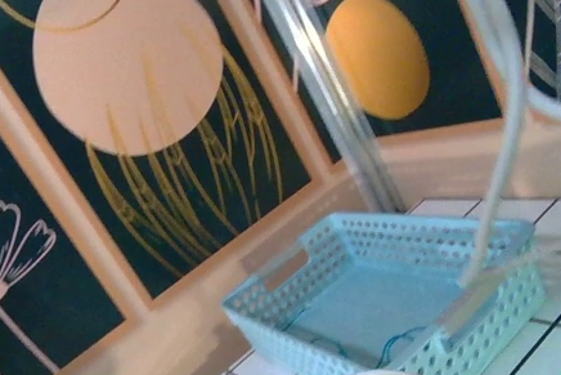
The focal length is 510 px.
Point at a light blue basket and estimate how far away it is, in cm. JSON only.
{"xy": [362, 297], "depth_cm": 62.5}
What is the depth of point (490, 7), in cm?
52.9
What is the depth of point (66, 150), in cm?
63.8
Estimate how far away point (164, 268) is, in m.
0.696
